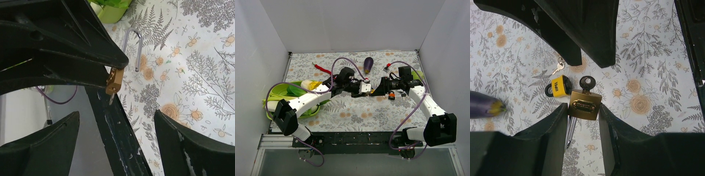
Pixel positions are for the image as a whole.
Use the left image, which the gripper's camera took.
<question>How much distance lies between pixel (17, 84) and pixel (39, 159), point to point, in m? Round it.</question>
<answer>Approx. 0.11 m.</answer>
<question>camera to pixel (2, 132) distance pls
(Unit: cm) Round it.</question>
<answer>Approx. 206 cm.</answer>
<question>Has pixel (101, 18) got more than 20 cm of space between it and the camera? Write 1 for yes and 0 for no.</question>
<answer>1</answer>
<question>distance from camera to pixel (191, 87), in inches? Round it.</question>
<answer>Approx. 12 in.</answer>
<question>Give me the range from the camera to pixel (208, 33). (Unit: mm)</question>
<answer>Approx. 285 mm.</answer>
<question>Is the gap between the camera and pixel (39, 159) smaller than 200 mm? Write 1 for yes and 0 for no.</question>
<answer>1</answer>
